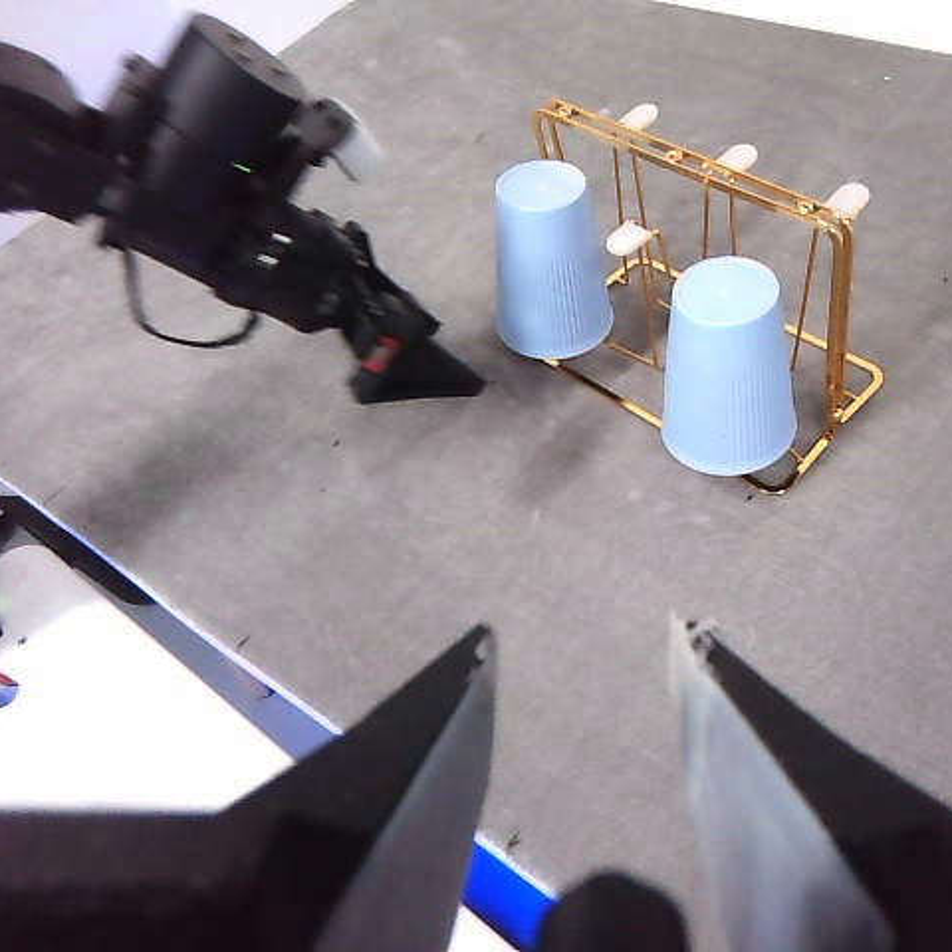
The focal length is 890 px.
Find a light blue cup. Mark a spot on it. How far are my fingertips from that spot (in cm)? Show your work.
Where the fingertips would meet: pixel (606, 688), depth ≈ 12.3 cm
Light blue cup: pixel (554, 298), depth ≈ 54.1 cm
Forward = object depth − fingertip depth = 54.1 − 12.3 = 41.8 cm
Right of the fingertips ≈ -2.8 cm
Down from the fingertips ≈ -13.6 cm
Total distance = √(forward² + right² + down²) = √(41.8² + (-2.8)² + (-13.6)²) = 44.0 cm
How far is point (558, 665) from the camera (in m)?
0.515
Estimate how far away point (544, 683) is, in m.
0.510
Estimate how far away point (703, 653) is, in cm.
11.8
